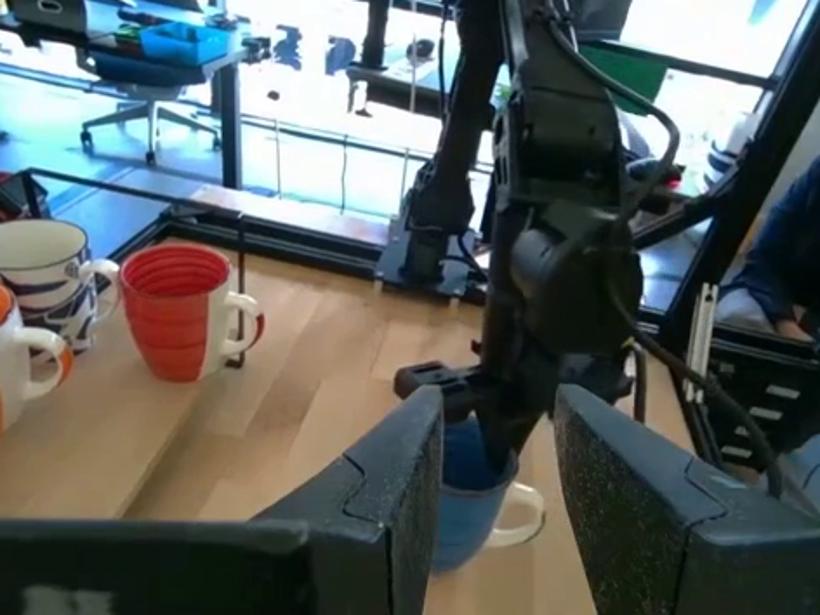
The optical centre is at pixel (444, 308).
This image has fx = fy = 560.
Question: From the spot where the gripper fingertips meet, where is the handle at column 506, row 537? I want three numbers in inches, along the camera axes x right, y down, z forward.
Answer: [1.7, 7.0, 14.7]

